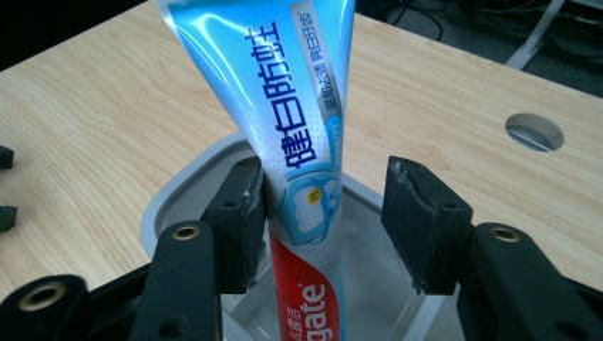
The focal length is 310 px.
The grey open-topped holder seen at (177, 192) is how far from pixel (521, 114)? 32.7 cm.
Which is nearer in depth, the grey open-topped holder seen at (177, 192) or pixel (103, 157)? The grey open-topped holder seen at (177, 192).
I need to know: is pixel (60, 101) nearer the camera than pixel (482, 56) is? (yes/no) Yes.
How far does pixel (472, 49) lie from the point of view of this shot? 139.4 cm.
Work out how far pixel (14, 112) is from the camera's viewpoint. 34.5 cm.
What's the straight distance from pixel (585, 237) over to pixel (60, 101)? 51.9 cm.
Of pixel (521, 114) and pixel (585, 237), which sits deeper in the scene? Pixel (521, 114).
